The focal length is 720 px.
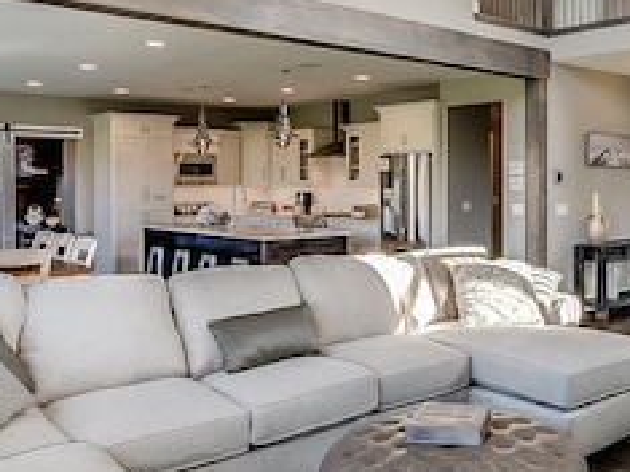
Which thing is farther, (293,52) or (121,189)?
(121,189)

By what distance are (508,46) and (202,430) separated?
4714 mm

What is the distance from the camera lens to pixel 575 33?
6466mm

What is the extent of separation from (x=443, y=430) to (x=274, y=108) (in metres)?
9.75

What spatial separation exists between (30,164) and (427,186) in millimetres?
5865

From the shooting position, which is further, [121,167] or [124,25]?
[121,167]

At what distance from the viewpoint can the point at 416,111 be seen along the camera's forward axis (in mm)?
8342

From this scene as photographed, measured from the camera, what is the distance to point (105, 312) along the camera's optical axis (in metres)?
3.72

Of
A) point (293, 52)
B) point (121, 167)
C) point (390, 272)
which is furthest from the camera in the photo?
point (121, 167)

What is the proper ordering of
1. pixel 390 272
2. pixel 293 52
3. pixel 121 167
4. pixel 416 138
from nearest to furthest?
pixel 390 272 → pixel 293 52 → pixel 416 138 → pixel 121 167

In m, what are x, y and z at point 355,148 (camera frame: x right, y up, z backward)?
(0.65, 1.28, -10.44)

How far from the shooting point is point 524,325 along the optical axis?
4426mm

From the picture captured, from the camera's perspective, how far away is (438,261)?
492 cm

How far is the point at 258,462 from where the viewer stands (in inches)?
130

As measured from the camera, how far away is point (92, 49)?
6.81m

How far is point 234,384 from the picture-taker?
352 centimetres

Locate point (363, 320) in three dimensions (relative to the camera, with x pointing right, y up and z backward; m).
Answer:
(0.32, -0.48, -4.34)

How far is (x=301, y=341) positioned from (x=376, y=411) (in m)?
0.55

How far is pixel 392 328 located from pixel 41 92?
7.76 m

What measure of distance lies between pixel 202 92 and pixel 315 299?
6.46 m

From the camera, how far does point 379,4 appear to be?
5.56 metres

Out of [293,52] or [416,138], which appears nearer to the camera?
[293,52]

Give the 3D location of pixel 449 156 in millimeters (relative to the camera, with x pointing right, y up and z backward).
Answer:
(1571, 918, -8091)
